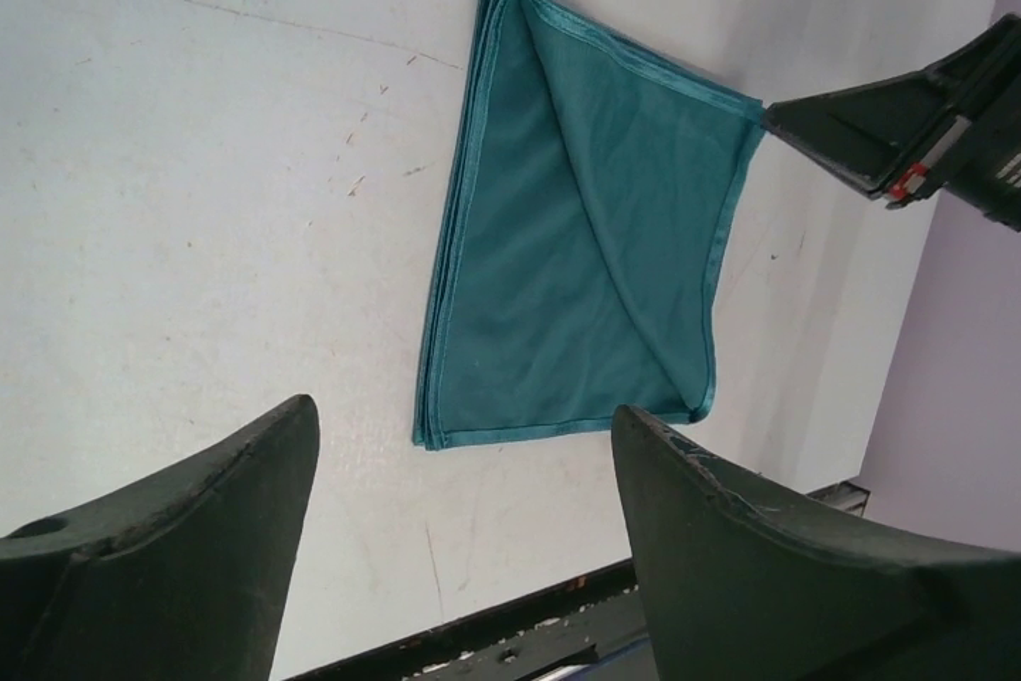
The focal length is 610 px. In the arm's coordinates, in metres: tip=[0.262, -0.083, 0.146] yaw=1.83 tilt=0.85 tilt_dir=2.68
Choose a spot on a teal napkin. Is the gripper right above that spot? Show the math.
Teal napkin: at (609, 142)
Where the gripper would land: (263, 313)
Gap right in the image ≈ 0.207 m
Gap up in the image ≈ 0.072 m
Image right, in the arm's axes = (cos(yaw), sin(yaw)) = (cos(1.83), sin(1.83)) = (-0.256, 0.967)
Image up, in the arm's axes = (-sin(yaw), cos(yaw)) = (-0.967, -0.256)
Move = gap right * image right + gap up * image up = 0.207 * (-0.256, 0.967) + 0.072 * (-0.967, -0.256) = (-0.123, 0.182) m
New position = tip + move = (0.262, -0.083) + (-0.123, 0.182) = (0.139, 0.099) m
Length of the move = sqrt((-0.123)^2 + 0.182^2) = 0.220 m
Lined up (within 0.02 m)? 0.220 >= 0.02, so no
